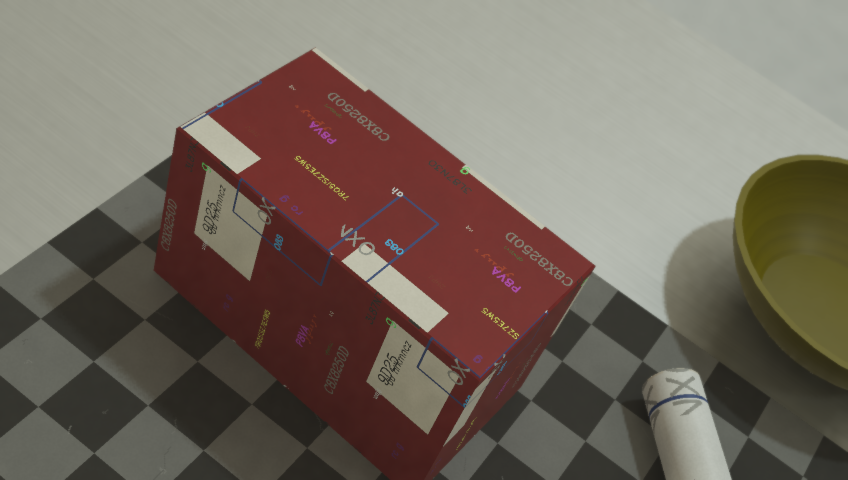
what is distance of the box at [361, 263] to the camera
[inches] No need to be exact. Number only.
=> 13
what is distance of the spot at pixel [283, 135] to the camera
[inches] No need to be exact. Number only.
=> 14
what is distance of the spot at pixel [415, 106] to the camera
[inches] No need to be exact. Number only.
=> 19
what is distance of the spot at pixel [823, 301] to the camera
[inches] No need to be exact. Number only.
=> 19
what is distance of the spot at pixel [519, 9] to the camera
[inches] No need to be exact. Number only.
=> 22
